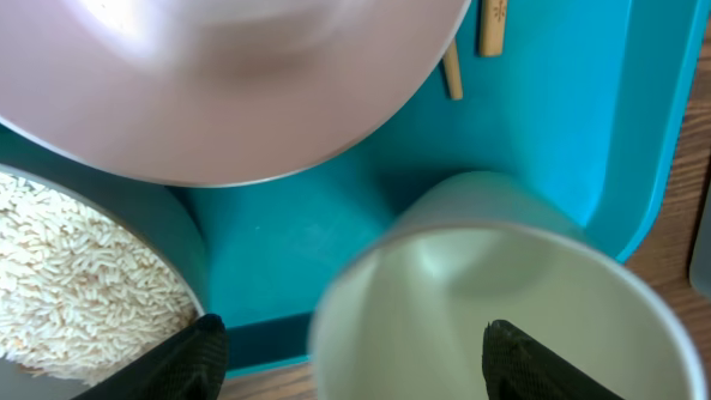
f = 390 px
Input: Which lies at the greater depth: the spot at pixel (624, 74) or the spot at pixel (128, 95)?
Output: spot at pixel (624, 74)
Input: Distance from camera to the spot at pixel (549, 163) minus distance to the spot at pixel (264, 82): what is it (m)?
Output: 0.041
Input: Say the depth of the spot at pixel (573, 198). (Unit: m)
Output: 0.168
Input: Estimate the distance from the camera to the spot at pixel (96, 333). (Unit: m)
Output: 0.147
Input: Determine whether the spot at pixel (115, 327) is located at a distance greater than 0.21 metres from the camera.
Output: no
